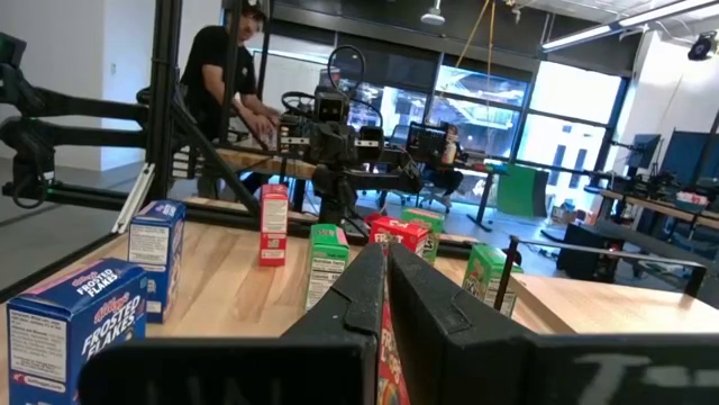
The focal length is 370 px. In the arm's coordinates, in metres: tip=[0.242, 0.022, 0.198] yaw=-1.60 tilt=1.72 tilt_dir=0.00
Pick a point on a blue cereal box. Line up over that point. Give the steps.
Blue cereal box: at (158, 221)
Where the gripper would land: below the picture
Gap right in the picture ≈ -0.204 m
Gap up in the picture ≈ 0.266 m
Picture right, in the arm's axes = (cos(yaw), sin(yaw)) = (cos(-1.60), sin(-1.60)) = (-0.029, -1.000)
Picture up, in the arm's axes = (-sin(yaw), cos(yaw)) = (1.000, -0.029)
Move = gap right * picture right + gap up * picture up = -0.204 * (-0.029, -1.000) + 0.266 * (1.000, -0.029) = (0.272, 0.196) m
Goal = tip + move = (0.242, 0.022) + (0.272, 0.196) = (0.514, 0.218) m
Length of the move = sqrt(0.272^2 + 0.196^2) = 0.335 m
Lined up before the move (within 0.02 m)? 0.335 >= 0.02, so no
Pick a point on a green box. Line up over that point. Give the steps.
Green box: at (488, 258)
Where the gripper would land: below the picture
Gap right in the picture ≈ 0.171 m
Gap up in the picture ≈ 0.326 m
Picture right, in the arm's axes = (cos(yaw), sin(yaw)) = (cos(-1.60), sin(-1.60)) = (-0.029, -1.000)
Picture up, in the arm's axes = (-sin(yaw), cos(yaw)) = (1.000, -0.029)
Move = gap right * picture right + gap up * picture up = 0.171 * (-0.029, -1.000) + 0.326 * (1.000, -0.029) = (0.321, -0.180) m
Goal = tip + move = (0.242, 0.022) + (0.321, -0.180) = (0.563, -0.158) m
Length of the move = sqrt(0.321^2 + (-0.180)^2) = 0.368 m
Lined up before the move (within 0.02 m)? 0.368 >= 0.02, so no
